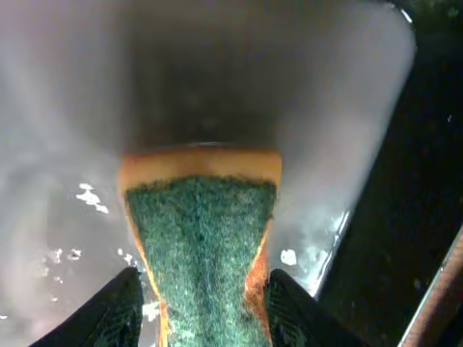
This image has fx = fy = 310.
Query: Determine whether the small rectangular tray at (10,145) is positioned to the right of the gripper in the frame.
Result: No
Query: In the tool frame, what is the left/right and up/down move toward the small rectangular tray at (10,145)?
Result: Left 7.1cm / up 3.1cm
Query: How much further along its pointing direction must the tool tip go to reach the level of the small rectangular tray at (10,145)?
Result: Approx. 3.8cm
